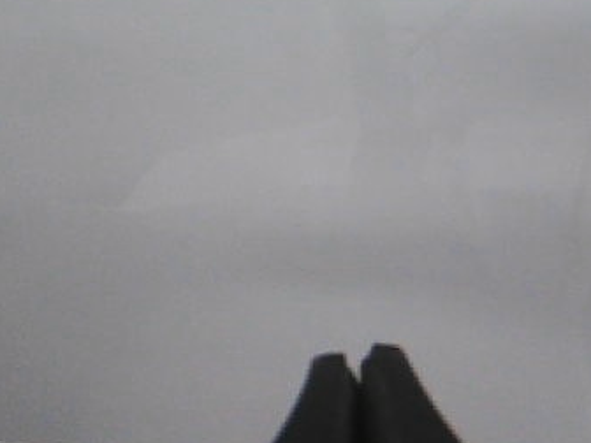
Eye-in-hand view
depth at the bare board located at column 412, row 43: 26.5 cm
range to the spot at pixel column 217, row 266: 37.1 cm
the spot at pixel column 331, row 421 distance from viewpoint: 9.3 cm
